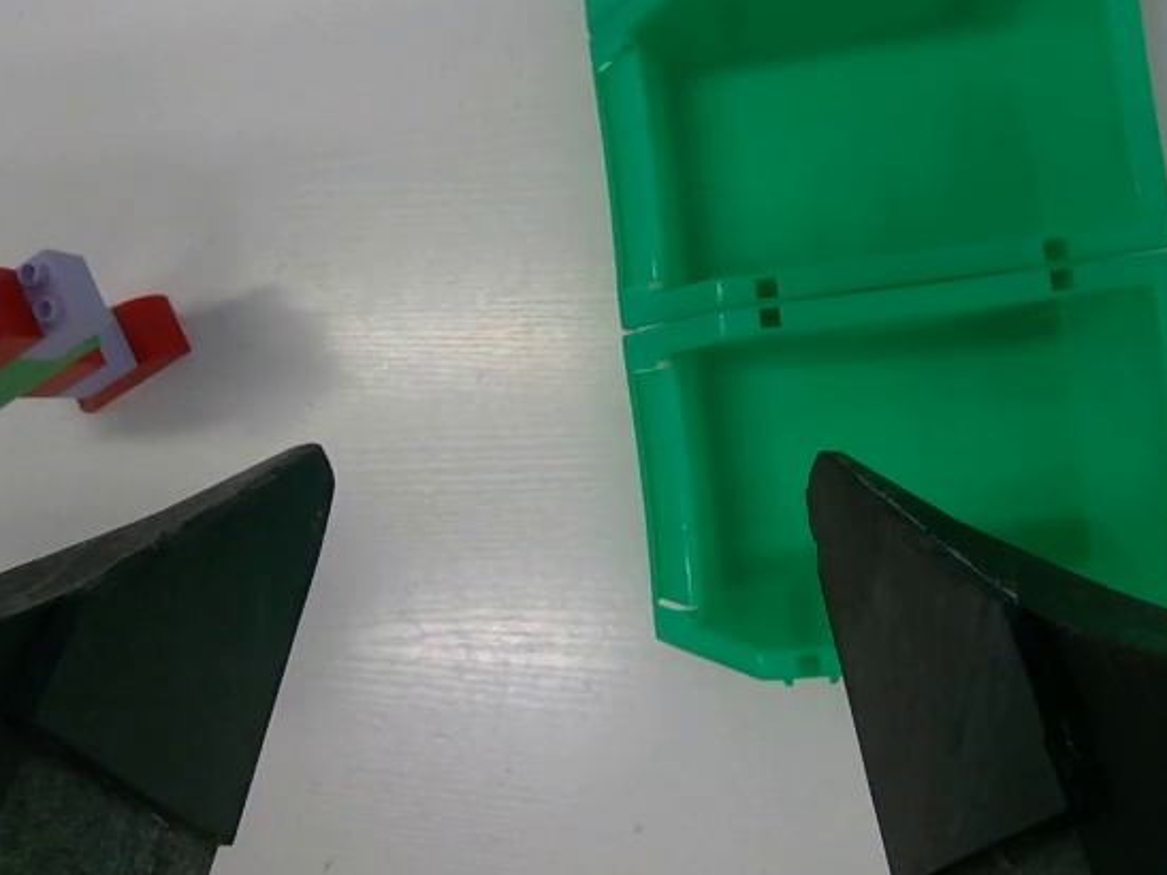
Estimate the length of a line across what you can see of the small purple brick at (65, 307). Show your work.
Physical size ≈ 3.7 cm
Edge pixels: (61, 253), (69, 351)
Apparent size = √((69 - 61)² + (351 - 253)²) = 98 px
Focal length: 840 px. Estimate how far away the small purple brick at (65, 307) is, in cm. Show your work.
Depth = focal length · physical size / apparent size = 840 · 3.7 / 98 = 31.7 cm
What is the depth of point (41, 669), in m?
0.075
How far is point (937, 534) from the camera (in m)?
0.101
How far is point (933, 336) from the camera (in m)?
0.327
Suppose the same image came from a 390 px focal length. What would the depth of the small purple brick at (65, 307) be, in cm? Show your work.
Depth = focal length · physical size / apparent size = 390 · 3.7 / 98 = 14.7 cm
